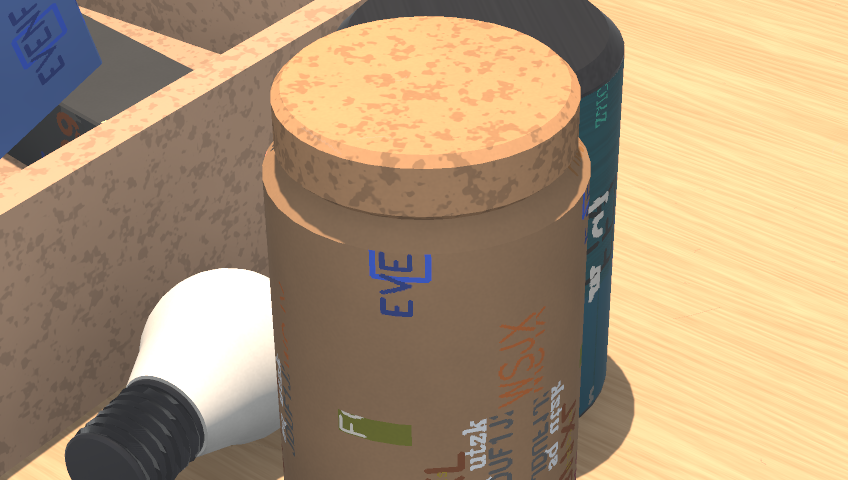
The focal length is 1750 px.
Q1. What's the camera depth reading for the jar at <427, 254>? A rough figure will do.
A1. ~346 mm

Q2. What's the z-distance of the bulb at <188, 383> from the camera? A rough figure will do.
A2. ~442 mm

Q3. What depth does the camera see point <301, 286> at? A rough figure will do.
A3. ~365 mm

Q4. How far from the camera would you say point <631, 28> is? A rough figure will do.
A4. ~685 mm

Q5. Work out how far point <596, 318> is from the camera's viewpoint. A rough figure will do.
A5. ~467 mm

